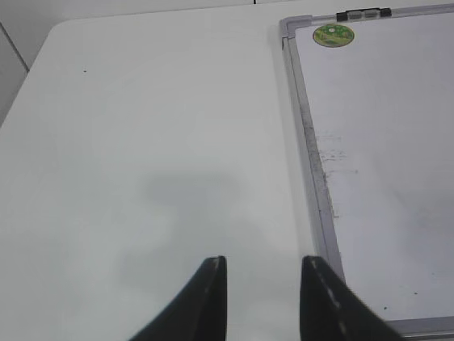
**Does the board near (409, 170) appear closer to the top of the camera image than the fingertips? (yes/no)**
yes

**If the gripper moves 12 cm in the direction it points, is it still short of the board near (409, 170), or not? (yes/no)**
yes

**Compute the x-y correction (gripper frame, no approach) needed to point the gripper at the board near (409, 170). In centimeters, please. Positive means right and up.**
+14, -5

